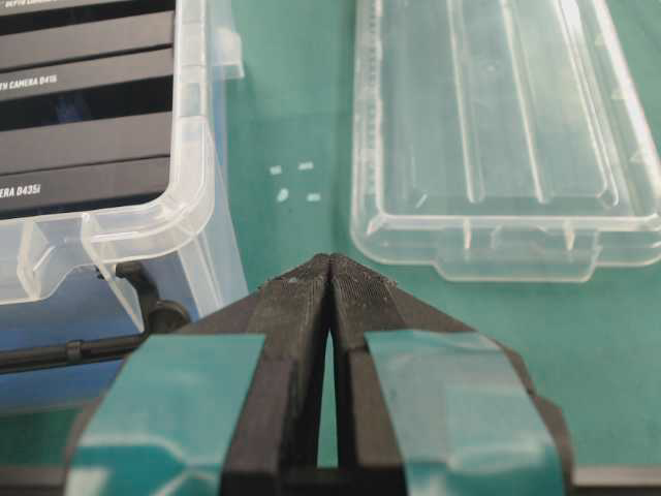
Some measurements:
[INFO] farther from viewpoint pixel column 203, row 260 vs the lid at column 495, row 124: The lid at column 495, row 124.
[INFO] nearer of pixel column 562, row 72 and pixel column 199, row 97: Pixel column 199, row 97.
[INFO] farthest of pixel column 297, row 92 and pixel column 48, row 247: Pixel column 297, row 92.
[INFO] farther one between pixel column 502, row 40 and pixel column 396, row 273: Pixel column 502, row 40.
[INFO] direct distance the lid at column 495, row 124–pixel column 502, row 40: 3.7 in.
